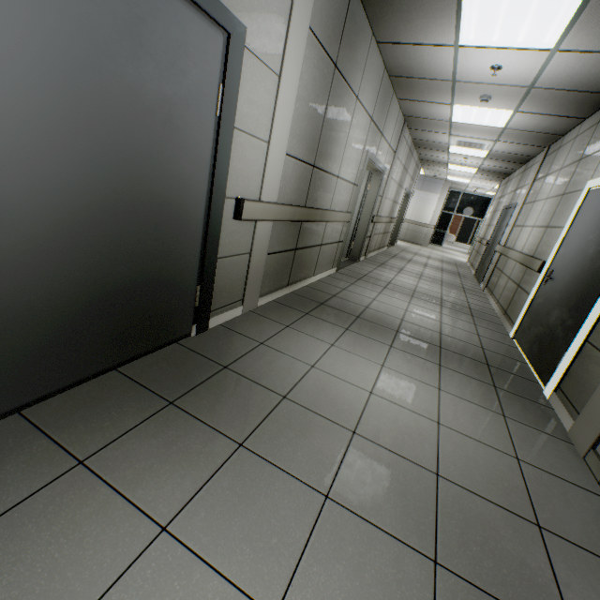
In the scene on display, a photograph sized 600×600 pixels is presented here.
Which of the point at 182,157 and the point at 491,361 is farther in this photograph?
the point at 491,361

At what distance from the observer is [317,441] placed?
5.70 feet

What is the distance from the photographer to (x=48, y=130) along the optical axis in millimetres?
1216

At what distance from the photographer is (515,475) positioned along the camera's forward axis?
5.99 feet

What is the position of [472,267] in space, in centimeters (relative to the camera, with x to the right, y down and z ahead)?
(612, -114, 1062)

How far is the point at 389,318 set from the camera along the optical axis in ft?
13.2

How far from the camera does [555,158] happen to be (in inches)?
220

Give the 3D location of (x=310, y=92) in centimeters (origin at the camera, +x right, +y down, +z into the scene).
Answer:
(11, -203, 293)

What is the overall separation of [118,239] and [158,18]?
1091 mm

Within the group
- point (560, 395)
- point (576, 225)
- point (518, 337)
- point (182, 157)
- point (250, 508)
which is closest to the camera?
point (250, 508)

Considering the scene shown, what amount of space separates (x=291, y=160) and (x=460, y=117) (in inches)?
189

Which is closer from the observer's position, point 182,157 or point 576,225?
point 182,157

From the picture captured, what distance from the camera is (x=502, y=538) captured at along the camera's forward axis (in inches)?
56.1

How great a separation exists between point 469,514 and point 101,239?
7.67 ft

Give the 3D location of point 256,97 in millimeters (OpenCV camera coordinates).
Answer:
(-329, -1524, 2264)

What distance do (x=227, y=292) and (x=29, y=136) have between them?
176 centimetres

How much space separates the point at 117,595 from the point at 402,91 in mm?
6732

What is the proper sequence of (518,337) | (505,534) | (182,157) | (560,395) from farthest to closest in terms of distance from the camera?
(518,337)
(560,395)
(182,157)
(505,534)

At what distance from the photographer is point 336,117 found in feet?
11.9

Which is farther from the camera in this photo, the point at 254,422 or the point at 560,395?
the point at 560,395

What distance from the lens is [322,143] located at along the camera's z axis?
3.52 m

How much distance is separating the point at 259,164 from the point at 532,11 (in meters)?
2.93

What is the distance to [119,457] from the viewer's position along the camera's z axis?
1382 mm
